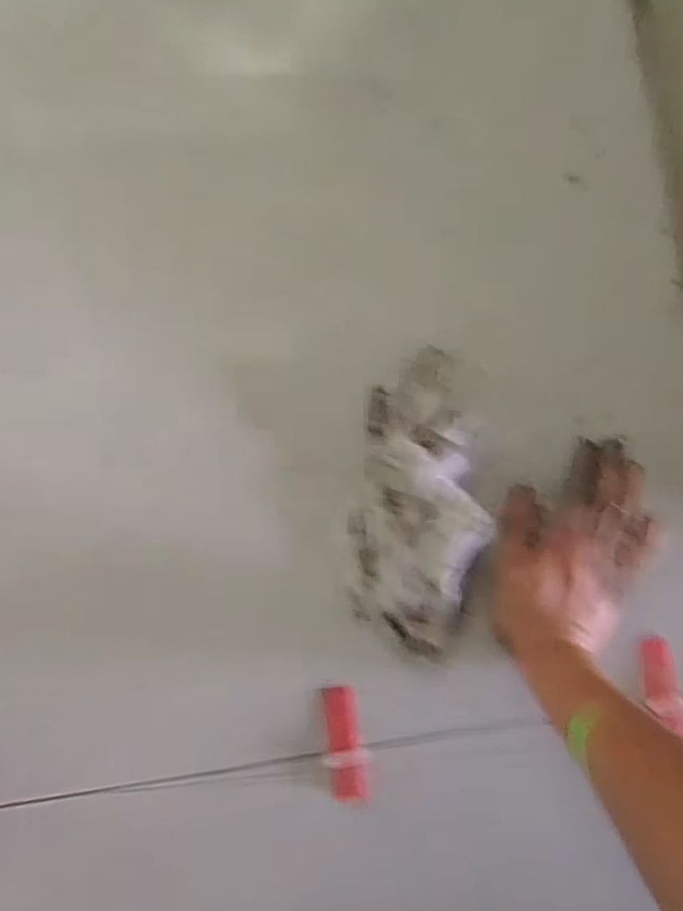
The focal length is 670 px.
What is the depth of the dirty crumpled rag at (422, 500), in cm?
48.6
